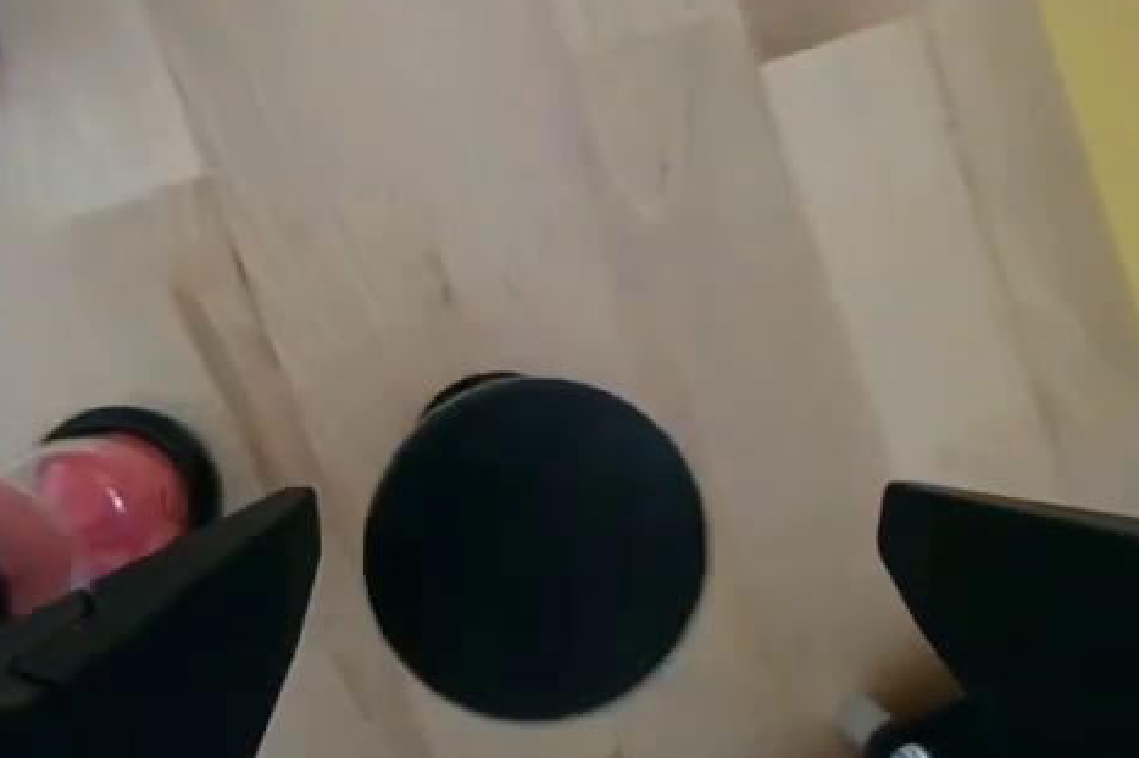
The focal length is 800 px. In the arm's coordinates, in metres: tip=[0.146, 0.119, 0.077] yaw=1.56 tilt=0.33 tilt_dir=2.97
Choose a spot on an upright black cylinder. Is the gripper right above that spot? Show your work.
Upright black cylinder: pixel (537, 549)
Spot straight below the gripper: (611, 523)
Offset right in the picture ~ -0.011 m
Offset up in the picture ~ -0.001 m
Picture right, in the arm's axes = (cos(yaw), sin(yaw)) = (cos(1.56), sin(1.56)) = (0.011, 1.000)
Picture up, in the arm's axes = (-sin(yaw), cos(yaw)) = (-1.000, 0.011)
Move = offset right * picture right + offset up * picture up = -0.011 * (0.011, 1.000) + (-0.001) * (-1.000, 0.011) = (0.001, -0.011) m
Target = tip + move = (0.146, 0.119) + (0.001, -0.011) = (0.147, 0.108) m
Distance to move = sqrt(0.001**2 + (-0.011)**2) = 0.011 m
Lined up (within 0.02 m)? 0.011 < 0.02, so yes
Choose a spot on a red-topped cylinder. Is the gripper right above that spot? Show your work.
Red-topped cylinder: pixel (101, 500)
Spot straight below the gripper: (611, 523)
Offset right in the picture ~ -0.094 m
Offset up in the picture ~ -0.006 m (as if seen from straight overhead; perspective puts the point's pixel above the landing spot)
Picture right, in the arm's axes = (cos(yaw), sin(yaw)) = (cos(1.56), sin(1.56)) = (0.011, 1.000)
Picture up, in the arm's axes = (-sin(yaw), cos(yaw)) = (-1.000, 0.011)
Move = offset right * picture right + offset up * picture up = -0.094 * (0.011, 1.000) + (-0.006) * (-1.000, 0.011) = (0.005, -0.094) m
Target = tip + move = (0.146, 0.119) + (0.005, -0.094) = (0.151, 0.025) m
Distance to move = sqrt(0.005**2 + (-0.094)**2) = 0.094 m
Lined up (within 0.02 m)? 0.094 >= 0.02, so no
